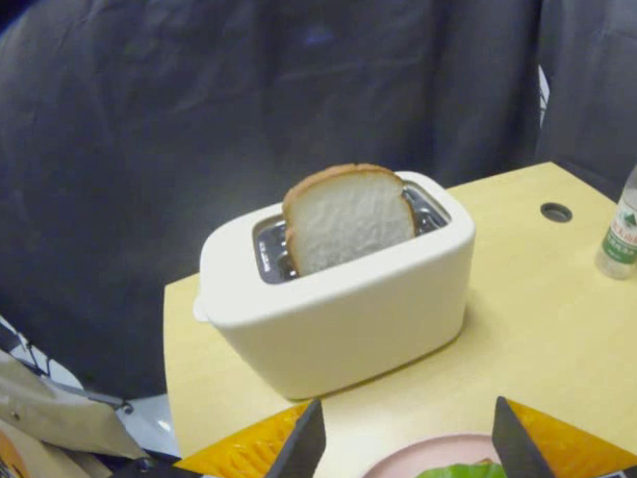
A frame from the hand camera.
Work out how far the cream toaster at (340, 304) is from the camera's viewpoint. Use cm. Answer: 21.6
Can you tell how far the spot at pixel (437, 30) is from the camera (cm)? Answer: 48.2
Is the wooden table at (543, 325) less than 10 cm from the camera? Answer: no
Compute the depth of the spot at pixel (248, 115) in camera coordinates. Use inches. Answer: 21.1
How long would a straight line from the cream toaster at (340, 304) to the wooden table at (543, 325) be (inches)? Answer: 10.0
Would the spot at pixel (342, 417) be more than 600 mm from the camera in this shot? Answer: no
